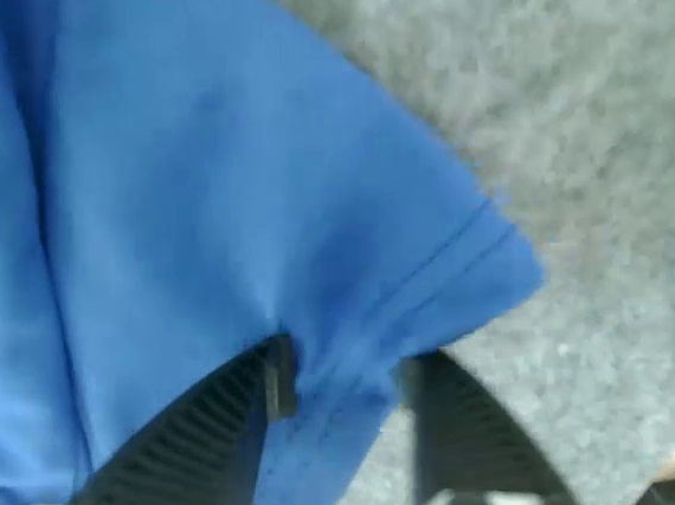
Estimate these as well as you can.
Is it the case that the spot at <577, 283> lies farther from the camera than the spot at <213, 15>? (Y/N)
Y
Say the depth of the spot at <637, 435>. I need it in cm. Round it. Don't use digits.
Fourteen centimetres
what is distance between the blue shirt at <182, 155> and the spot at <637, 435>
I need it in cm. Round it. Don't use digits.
Thirteen centimetres
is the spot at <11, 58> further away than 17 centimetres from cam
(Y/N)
N
